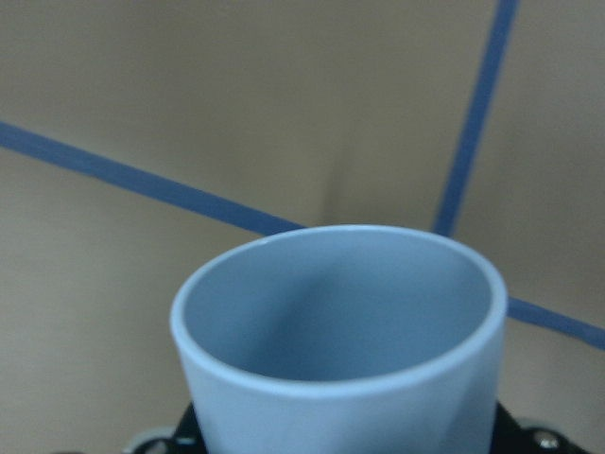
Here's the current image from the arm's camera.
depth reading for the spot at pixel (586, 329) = 218 millimetres.
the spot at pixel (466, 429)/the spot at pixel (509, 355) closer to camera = The spot at pixel (466, 429).
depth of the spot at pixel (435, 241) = 151 millimetres.
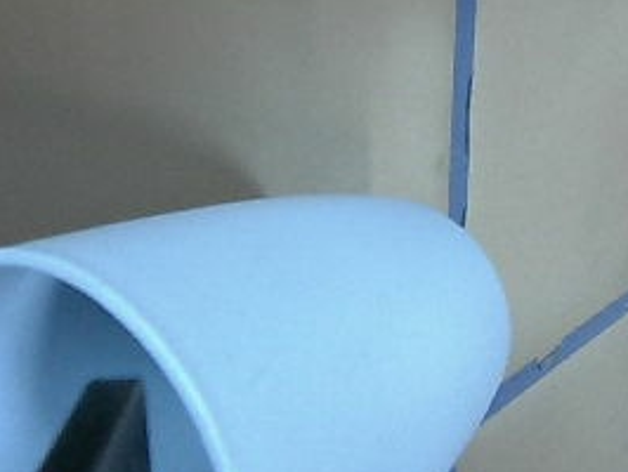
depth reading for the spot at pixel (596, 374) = 430 millimetres.
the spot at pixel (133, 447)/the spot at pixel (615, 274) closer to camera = The spot at pixel (133, 447).
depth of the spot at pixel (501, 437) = 381 millimetres.
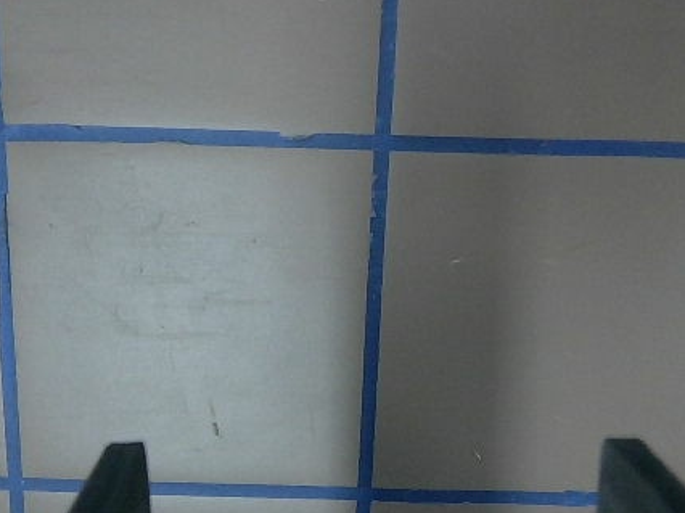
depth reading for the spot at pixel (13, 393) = 492 millimetres.
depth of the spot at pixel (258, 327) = 489 millimetres.
